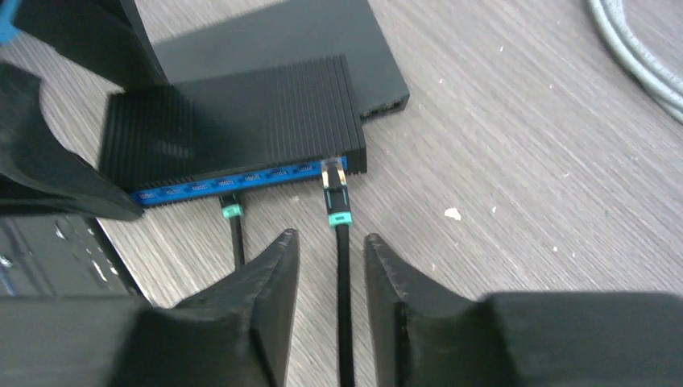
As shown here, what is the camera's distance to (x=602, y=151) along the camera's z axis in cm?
23.3

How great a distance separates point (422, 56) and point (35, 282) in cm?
30.8

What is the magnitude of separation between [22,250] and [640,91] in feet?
1.441

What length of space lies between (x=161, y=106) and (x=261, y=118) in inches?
2.26

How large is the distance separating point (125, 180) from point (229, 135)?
0.056 metres

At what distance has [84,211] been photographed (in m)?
0.170

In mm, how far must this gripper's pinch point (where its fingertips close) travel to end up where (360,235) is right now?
80

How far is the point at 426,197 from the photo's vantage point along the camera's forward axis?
0.231 metres

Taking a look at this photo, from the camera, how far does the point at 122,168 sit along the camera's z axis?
0.584 feet

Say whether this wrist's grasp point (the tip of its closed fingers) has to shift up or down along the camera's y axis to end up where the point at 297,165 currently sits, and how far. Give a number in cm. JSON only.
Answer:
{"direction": "up", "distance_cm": 3.5}

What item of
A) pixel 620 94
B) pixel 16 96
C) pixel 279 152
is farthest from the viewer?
pixel 620 94

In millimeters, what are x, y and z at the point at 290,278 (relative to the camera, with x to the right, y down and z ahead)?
(-17, 30, 130)

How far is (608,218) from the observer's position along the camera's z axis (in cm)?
22.3

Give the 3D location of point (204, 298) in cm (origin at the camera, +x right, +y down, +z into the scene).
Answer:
(-3.0, 2.3, 7.8)

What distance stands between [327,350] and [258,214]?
0.318 ft

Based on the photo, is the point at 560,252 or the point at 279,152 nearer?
the point at 279,152

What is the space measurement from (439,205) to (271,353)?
0.165 m

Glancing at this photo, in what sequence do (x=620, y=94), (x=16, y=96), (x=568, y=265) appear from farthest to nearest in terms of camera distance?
(x=620, y=94) > (x=568, y=265) > (x=16, y=96)

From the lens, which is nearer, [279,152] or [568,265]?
[279,152]

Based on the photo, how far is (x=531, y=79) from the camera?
247mm

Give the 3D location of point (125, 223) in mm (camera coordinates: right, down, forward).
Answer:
(-144, 17, 235)

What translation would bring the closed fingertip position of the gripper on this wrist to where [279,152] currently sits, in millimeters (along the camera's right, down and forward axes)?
(-27, -42, 32)

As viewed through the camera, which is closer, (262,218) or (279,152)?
(279,152)

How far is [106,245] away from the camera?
23.3 cm

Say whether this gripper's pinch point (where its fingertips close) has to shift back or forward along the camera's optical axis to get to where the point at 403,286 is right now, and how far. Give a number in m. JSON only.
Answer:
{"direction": "back", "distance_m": 0.064}

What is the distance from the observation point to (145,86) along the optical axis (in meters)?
0.198

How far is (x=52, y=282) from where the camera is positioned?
22.7 cm
